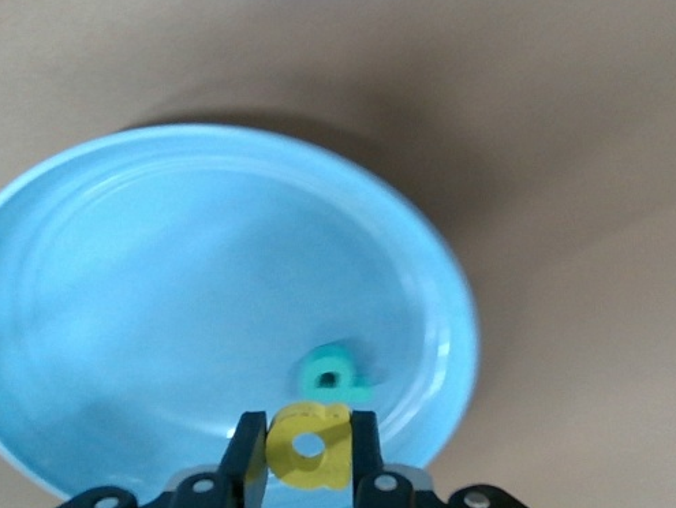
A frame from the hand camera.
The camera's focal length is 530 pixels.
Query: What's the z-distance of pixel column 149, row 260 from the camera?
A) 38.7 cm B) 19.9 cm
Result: B) 19.9 cm
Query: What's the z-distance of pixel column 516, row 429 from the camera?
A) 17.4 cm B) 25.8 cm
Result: B) 25.8 cm
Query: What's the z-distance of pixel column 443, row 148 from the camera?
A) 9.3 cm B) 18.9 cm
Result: B) 18.9 cm
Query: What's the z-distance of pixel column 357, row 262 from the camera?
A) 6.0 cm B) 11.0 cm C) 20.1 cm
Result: C) 20.1 cm
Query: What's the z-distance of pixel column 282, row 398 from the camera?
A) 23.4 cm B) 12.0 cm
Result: A) 23.4 cm
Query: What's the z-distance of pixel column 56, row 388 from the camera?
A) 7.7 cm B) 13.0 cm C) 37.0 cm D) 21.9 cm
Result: D) 21.9 cm
